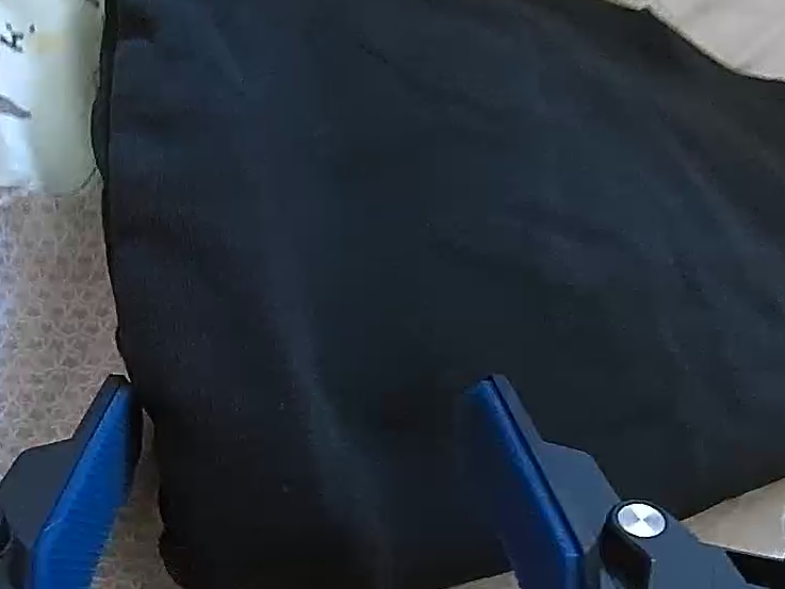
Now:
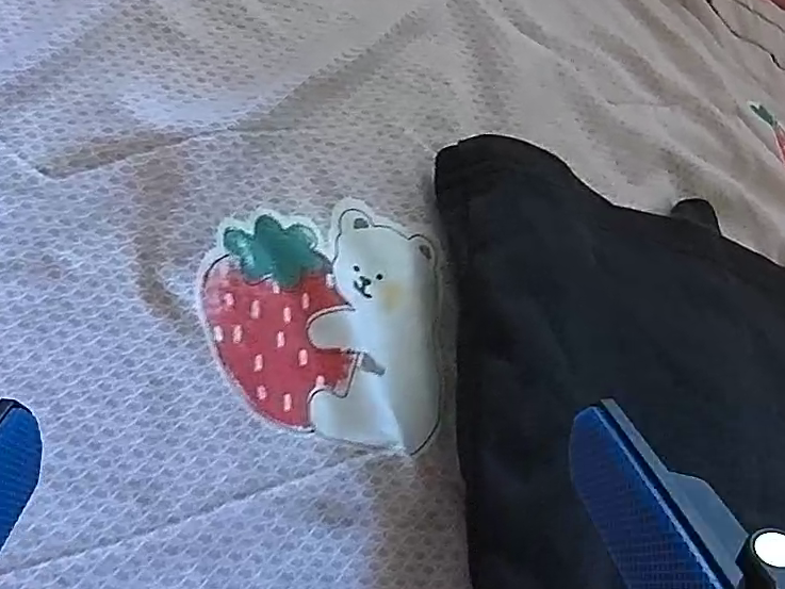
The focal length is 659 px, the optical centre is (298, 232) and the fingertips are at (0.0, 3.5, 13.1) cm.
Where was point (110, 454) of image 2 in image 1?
out of view
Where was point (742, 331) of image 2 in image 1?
[528, 47]
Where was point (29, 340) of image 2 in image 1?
out of view
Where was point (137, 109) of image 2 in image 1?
out of view
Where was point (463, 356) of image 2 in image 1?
[103, 68]
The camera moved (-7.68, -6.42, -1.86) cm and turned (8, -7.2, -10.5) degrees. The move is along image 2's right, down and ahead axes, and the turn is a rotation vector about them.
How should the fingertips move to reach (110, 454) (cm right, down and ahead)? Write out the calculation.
Match in image 1: out of view, so can't triangulate
Depth ≈ 16.9 cm
Right of the camera ≈ -5.2 cm
Down from the camera ≈ 6.1 cm
Offset = (right, down, depth) - fingertips = (-5.2, 6.1, 16.9) - (0.0, 3.5, 13.1) = (-5.2, 2.6, 3.8) cm
Is that point where the fingertips would close? no
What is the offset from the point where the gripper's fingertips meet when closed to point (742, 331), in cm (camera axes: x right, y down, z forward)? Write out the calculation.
Match in image 1: (528, 47)
Lens distortion: too large to triangulate
Depth ≈ 24.7 cm
Right of the camera ≈ 20.2 cm
Down from the camera ≈ 4.5 cm
Offset = (right, down, depth) - fingertips = (20.2, 4.5, 24.7) - (0.0, 3.5, 13.1) = (20.2, 1.0, 11.6) cm
Is that point where the fingertips would close? no
